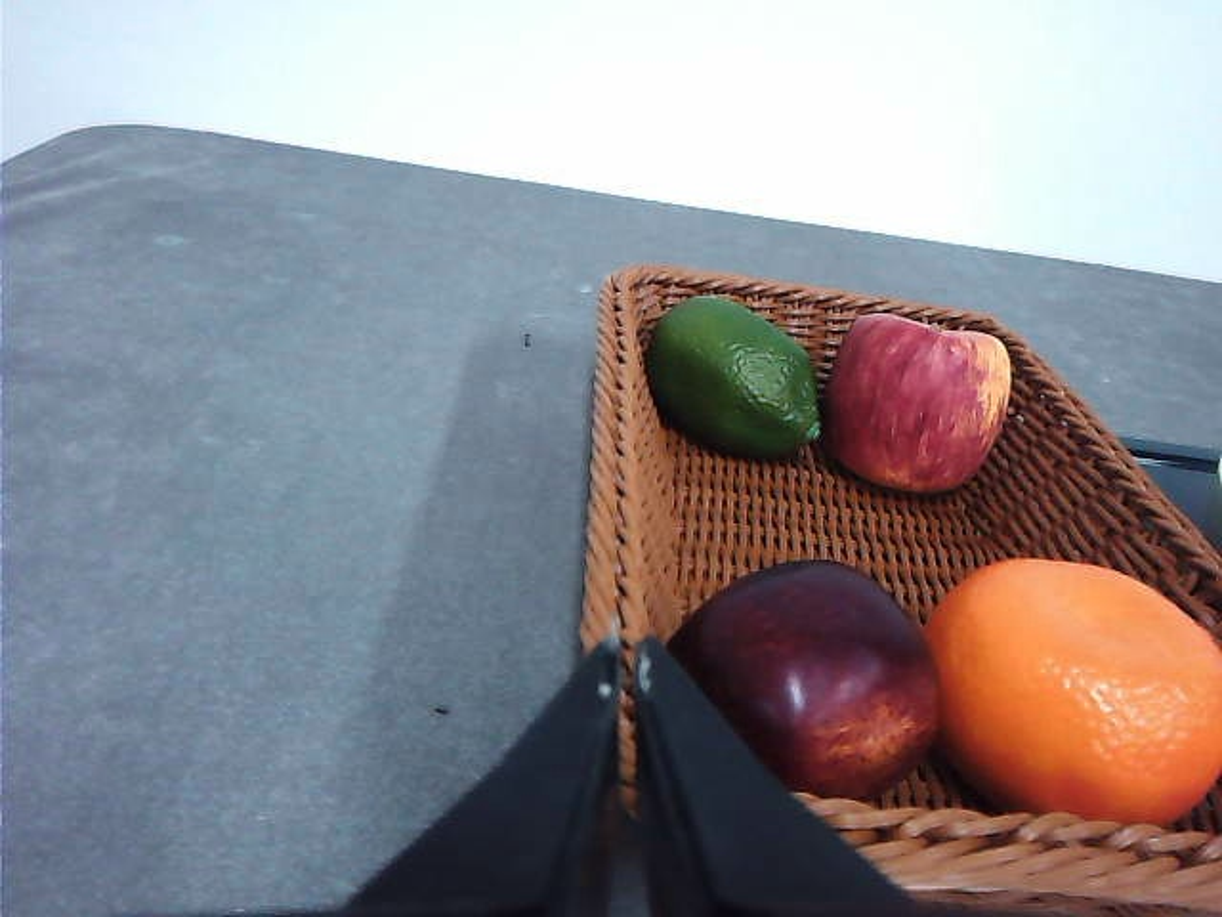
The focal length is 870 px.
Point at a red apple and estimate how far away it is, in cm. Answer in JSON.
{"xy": [919, 400], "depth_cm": 33.2}
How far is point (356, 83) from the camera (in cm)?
65.4
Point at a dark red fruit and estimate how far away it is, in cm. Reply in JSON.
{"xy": [814, 675], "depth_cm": 19.8}
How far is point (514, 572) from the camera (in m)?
0.311
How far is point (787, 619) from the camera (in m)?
0.207
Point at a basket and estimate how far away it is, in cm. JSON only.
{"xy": [709, 512], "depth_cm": 33.9}
